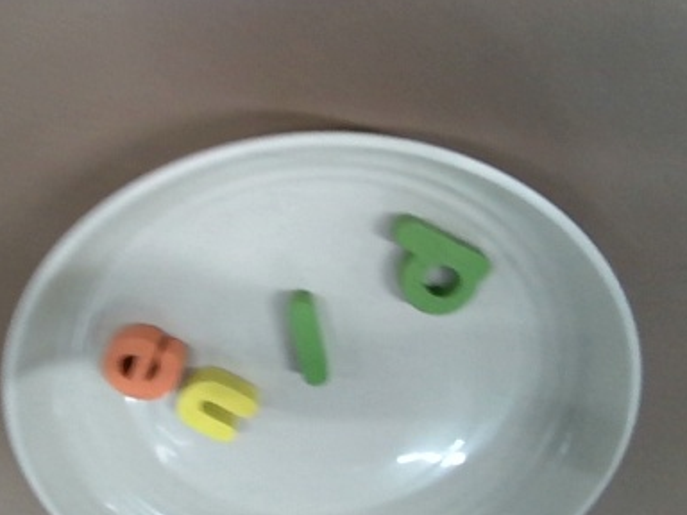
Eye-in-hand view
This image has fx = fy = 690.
Of the two, the beige plate at [519, 471] and the spot at pixel [145, 174], which one is farther back?
A. the beige plate at [519, 471]
B. the spot at pixel [145, 174]
Answer: A
What's the range from the camera to the spot at pixel [86, 192]?
A. 11.0 centimetres
B. 20.2 centimetres
Answer: B
Distance of the spot at pixel [192, 483] from the lens?
A. 5.9 centimetres
B. 25.3 centimetres
C. 52.5 centimetres
D. 12.2 centimetres
Answer: B
How far away does the spot at pixel [272, 267] sit from the point where this was shot?
A. 10.6 centimetres
B. 21.5 centimetres
Answer: B
How long would a straight line from the beige plate at [519, 471] to the spot at pixel [192, 483] be?
A. 45.6 centimetres
B. 12.0 centimetres
C. 88.9 centimetres
D. 23.4 centimetres
Answer: B
Distance of the spot at pixel [560, 47] from the lens?
A. 19.6 centimetres
B. 38.6 centimetres
Answer: A
